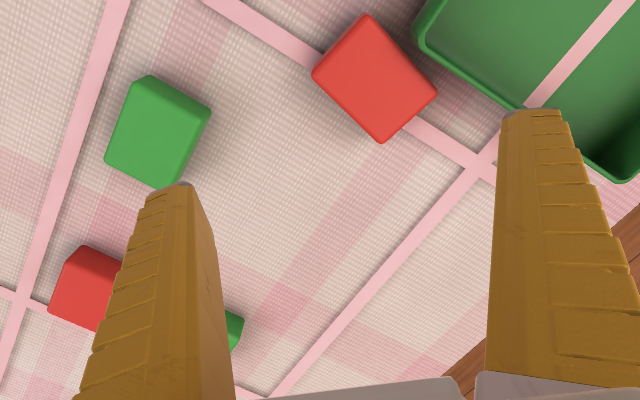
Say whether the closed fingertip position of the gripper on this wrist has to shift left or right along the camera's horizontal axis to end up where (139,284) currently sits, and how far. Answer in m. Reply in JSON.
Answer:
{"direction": "left", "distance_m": 0.056}

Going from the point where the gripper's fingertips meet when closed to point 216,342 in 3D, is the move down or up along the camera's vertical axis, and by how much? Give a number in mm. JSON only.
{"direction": "down", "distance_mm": 44}

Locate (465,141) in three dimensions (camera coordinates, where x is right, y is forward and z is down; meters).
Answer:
(0.126, 0.352, -0.050)

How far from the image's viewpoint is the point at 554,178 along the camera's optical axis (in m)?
0.101

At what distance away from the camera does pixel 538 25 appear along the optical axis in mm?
303

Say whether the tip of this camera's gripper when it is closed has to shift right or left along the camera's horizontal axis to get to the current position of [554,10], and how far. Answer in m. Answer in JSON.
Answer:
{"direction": "right", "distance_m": 0.161}

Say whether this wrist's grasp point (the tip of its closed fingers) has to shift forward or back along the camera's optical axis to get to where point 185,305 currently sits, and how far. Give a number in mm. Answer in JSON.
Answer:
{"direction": "back", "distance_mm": 72}

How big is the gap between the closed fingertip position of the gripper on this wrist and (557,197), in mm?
87

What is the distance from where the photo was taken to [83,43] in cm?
32.8

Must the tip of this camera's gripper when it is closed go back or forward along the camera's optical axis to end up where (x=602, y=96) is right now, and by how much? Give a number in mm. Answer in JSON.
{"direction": "forward", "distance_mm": 158}

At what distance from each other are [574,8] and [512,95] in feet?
0.231

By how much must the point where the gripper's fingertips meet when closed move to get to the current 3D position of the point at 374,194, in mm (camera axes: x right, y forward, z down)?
(41, 212, 4)

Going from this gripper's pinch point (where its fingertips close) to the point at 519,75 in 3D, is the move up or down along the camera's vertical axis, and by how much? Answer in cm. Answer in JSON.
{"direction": "up", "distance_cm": 8.9}

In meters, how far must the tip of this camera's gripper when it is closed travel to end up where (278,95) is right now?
0.195

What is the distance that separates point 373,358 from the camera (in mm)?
483

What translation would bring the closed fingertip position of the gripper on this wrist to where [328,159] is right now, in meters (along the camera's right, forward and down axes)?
(-0.003, 0.198, -0.027)

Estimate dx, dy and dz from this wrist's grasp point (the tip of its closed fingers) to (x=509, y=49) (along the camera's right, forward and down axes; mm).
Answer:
(135, 144, -106)

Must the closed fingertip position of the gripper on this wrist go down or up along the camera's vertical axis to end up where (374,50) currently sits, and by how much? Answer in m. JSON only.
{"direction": "up", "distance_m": 0.097}

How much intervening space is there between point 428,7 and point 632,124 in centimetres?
19.8

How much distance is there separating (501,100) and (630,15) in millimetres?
119
